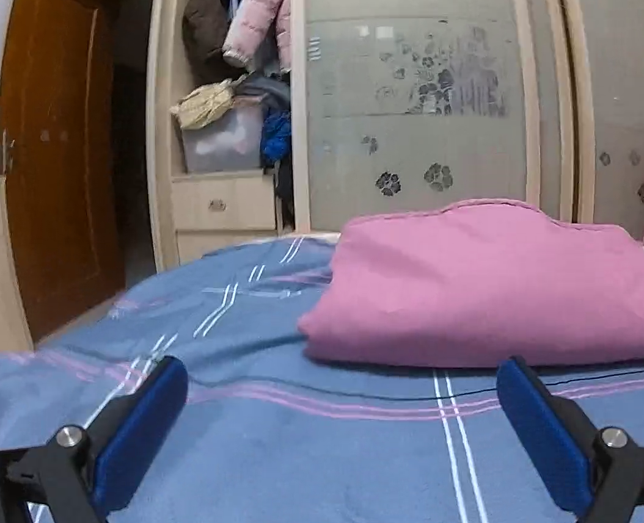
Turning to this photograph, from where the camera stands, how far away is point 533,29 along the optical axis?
97.8cm

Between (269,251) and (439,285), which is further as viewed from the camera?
(269,251)

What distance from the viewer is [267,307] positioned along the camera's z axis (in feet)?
1.85

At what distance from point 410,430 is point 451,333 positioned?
119mm

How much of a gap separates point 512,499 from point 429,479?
0.216ft

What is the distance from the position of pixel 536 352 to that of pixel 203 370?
360mm

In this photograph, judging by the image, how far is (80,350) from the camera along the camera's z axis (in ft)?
1.31

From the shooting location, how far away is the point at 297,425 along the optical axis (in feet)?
1.00

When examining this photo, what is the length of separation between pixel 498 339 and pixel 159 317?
48.1 centimetres

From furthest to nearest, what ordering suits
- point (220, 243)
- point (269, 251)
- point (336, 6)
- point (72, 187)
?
point (72, 187), point (220, 243), point (336, 6), point (269, 251)

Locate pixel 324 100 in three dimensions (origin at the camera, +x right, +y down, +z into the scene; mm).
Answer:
(5, -532, 1169)

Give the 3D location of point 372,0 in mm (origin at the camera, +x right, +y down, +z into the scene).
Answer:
(161, -884, 1045)

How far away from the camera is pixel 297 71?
45.09 inches

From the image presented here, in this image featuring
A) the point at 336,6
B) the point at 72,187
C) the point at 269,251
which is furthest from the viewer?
the point at 72,187

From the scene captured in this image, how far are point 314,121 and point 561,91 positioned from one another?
0.89 m

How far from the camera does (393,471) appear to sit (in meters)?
0.25

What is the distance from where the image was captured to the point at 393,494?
0.23 metres

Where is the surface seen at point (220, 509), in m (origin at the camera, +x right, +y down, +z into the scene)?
(-0.071, 0.170, 0.209)

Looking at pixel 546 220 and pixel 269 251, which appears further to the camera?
pixel 269 251

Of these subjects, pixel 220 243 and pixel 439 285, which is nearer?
pixel 439 285

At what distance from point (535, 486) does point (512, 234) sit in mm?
355

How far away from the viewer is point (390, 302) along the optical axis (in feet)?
1.34

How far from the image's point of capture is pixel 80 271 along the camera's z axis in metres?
1.84
